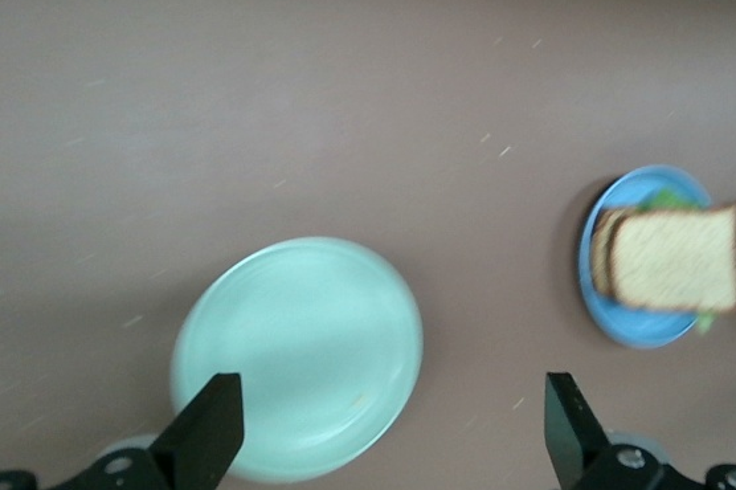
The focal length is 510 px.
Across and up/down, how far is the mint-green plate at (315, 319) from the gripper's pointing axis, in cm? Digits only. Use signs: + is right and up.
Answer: [-8.9, -7.8]
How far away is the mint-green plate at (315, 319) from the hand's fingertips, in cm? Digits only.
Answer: 30.7
